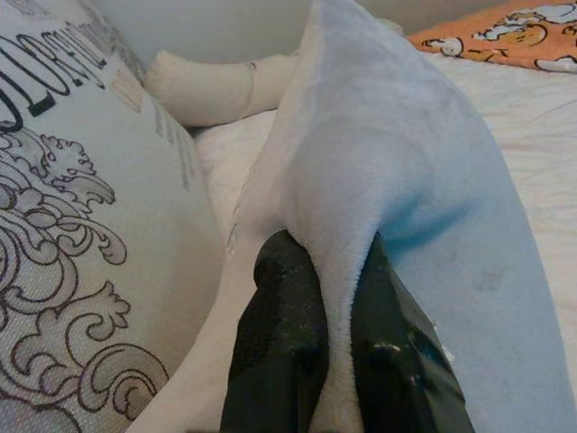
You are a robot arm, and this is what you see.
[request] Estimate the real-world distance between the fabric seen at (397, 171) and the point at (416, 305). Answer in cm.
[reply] around 3.2 centimeters
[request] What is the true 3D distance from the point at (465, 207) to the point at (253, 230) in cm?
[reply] around 6.8 centimeters
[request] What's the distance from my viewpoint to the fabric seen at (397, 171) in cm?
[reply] around 8.3 centimeters
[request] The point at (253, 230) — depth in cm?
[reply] around 11.8 centimeters
